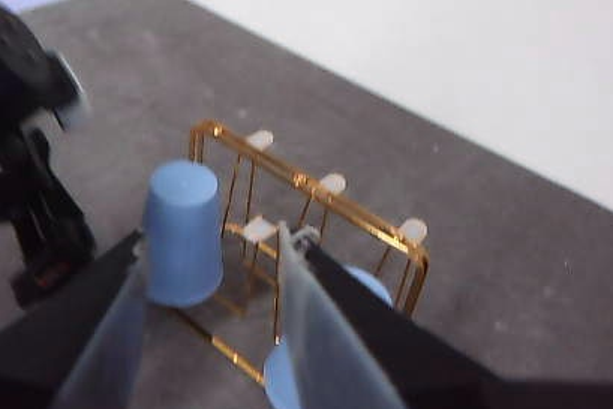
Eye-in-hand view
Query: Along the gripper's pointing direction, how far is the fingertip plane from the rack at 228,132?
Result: 42.2 centimeters
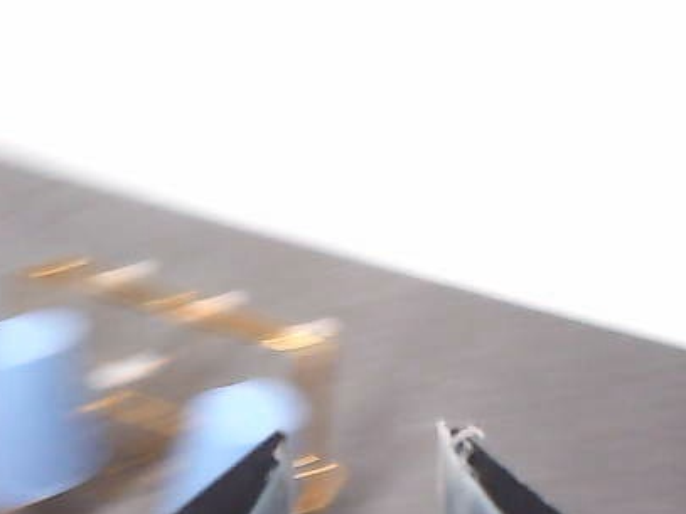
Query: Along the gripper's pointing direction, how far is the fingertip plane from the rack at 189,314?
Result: 36.0 centimeters
